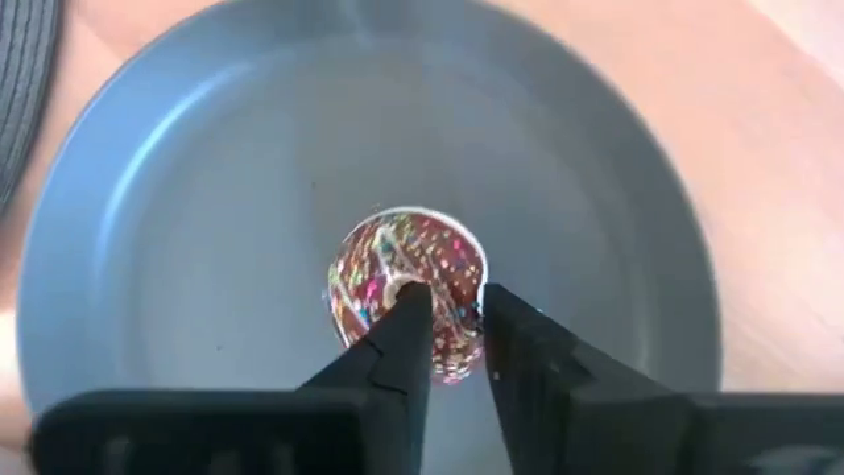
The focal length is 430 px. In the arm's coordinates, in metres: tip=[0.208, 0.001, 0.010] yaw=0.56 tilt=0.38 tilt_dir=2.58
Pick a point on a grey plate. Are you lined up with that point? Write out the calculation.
Grey plate: pixel (306, 111)
Where the gripper would land: (463, 310)
Gap right in the image ≈ -0.049 m
Gap up in the image ≈ 0.057 m
Image right, in the arm's axes = (cos(yaw), sin(yaw)) = (cos(0.56), sin(0.56)) = (0.847, 0.531)
Image up, in the arm's axes = (-sin(yaw), cos(yaw)) = (-0.531, 0.847)
Move = gap right × image right + gap up × image up = -0.049 × (0.847, 0.531) + 0.057 × (-0.531, 0.847) = (-0.072, 0.022) m
Goal = tip + move = (0.208, 0.001) + (-0.072, 0.022) = (0.136, 0.023) m
Length of the move = √((-0.072)² + 0.022²) = 0.075 m
Lined up (within 0.02 m)? 0.075 ≥ 0.02, so no
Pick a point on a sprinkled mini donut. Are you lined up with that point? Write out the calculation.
Sprinkled mini donut: pixel (409, 244)
Where the gripper would land: (463, 310)
Gap right in the image ≈ -0.014 m
Gap up in the image ≈ 0.017 m
Image right, in the arm's axes = (cos(yaw), sin(yaw)) = (cos(0.56), sin(0.56)) = (0.847, 0.531)
Image up, in the arm's axes = (-sin(yaw), cos(yaw)) = (-0.531, 0.847)
Move = gap right × image right + gap up × image up = -0.014 × (0.847, 0.531) + 0.017 × (-0.531, 0.847) = (-0.021, 0.007) m
Goal = tip + move = (0.208, 0.001) + (-0.021, 0.007) = (0.187, 0.008) m
Length of the move = √((-0.021)² + 0.007²) = 0.022 m
Lined up (within 0.02 m)? 0.022 ≥ 0.02, so no
